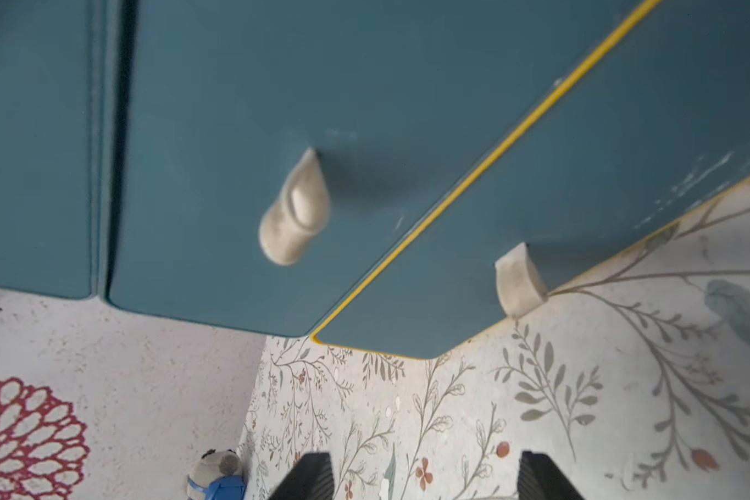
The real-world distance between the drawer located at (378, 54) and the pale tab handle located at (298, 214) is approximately 33 mm.
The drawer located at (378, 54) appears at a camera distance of 70 mm.
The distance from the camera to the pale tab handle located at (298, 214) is 76 mm.
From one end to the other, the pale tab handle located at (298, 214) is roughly 21 mm.
